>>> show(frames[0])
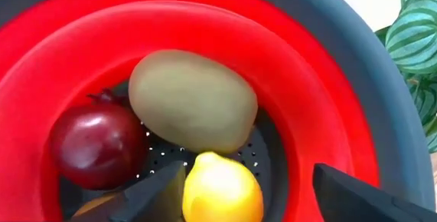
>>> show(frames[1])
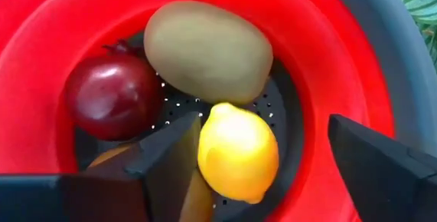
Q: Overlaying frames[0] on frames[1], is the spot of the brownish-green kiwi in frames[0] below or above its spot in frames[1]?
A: below
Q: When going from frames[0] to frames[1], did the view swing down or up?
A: down
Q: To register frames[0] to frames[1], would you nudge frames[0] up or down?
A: up
